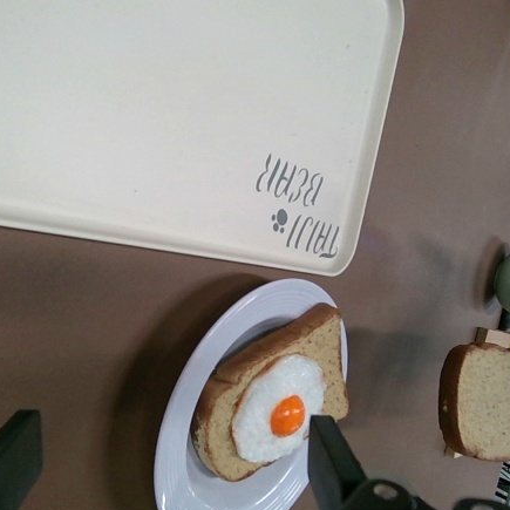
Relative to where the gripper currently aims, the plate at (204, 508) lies 1.0 cm right and 12.6 cm down.
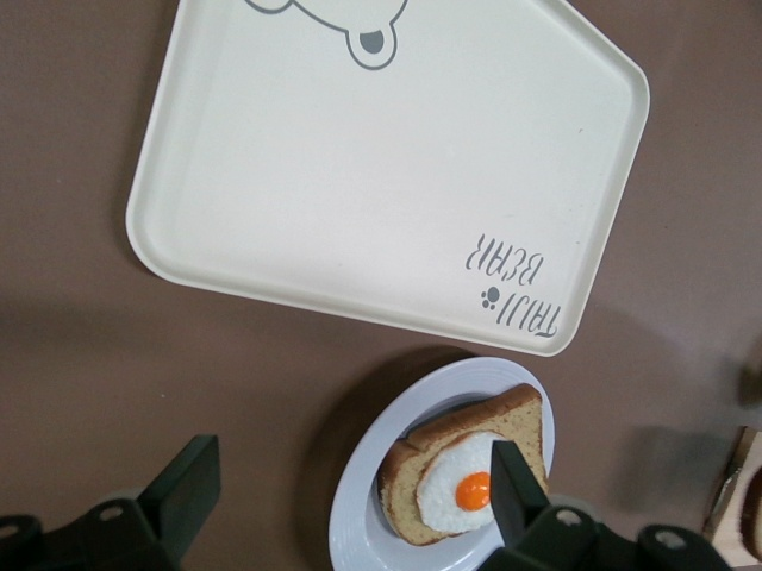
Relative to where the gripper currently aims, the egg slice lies 6.3 cm right and 10.3 cm down.
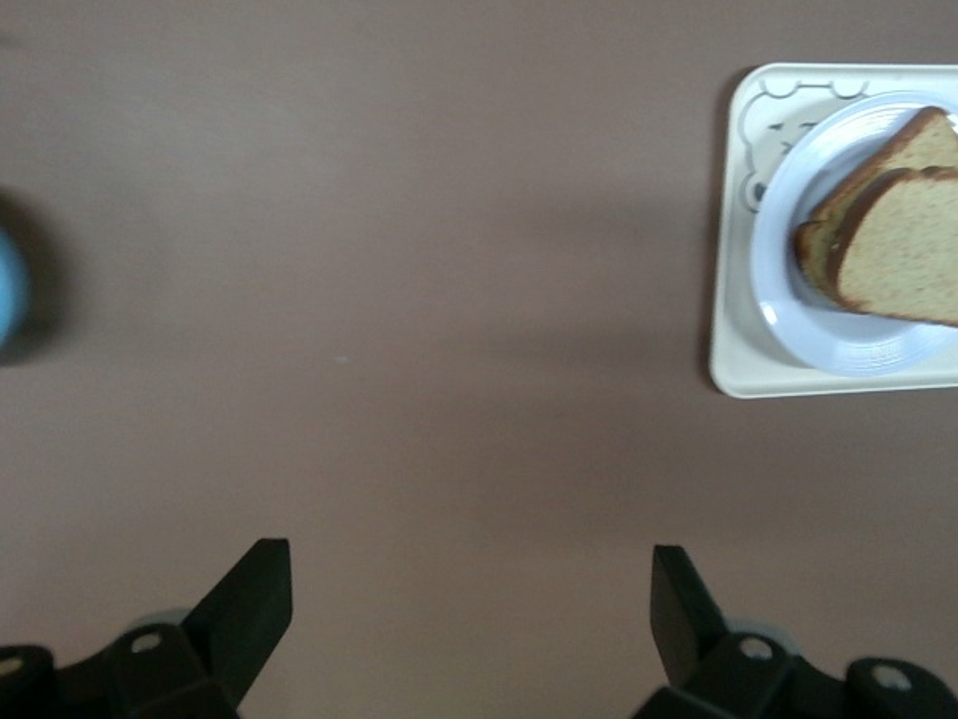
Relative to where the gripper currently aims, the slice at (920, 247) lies 30.6 cm right and 10.9 cm up.
